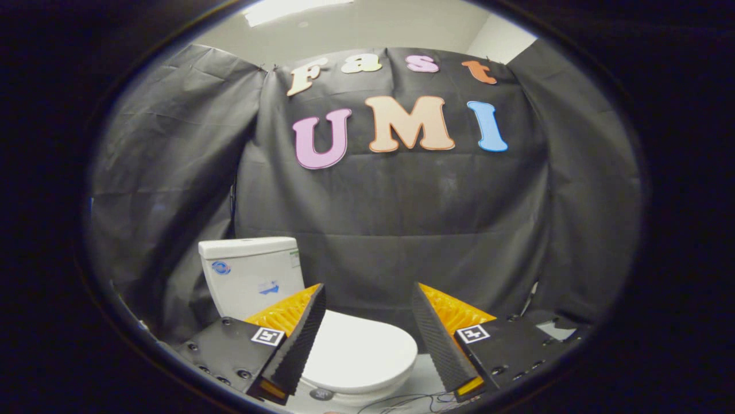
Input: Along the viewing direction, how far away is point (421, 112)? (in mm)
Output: about 643 mm
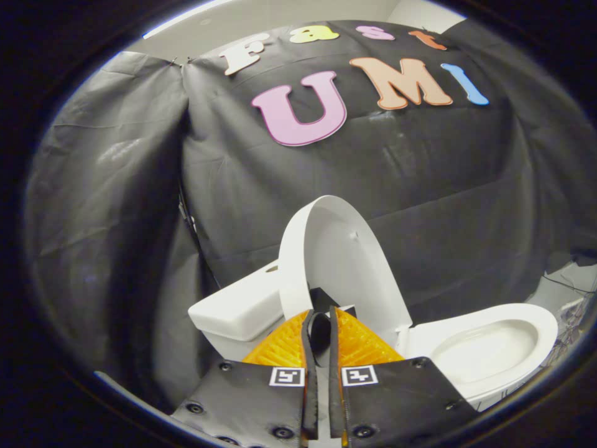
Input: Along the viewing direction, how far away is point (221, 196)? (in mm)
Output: about 623 mm
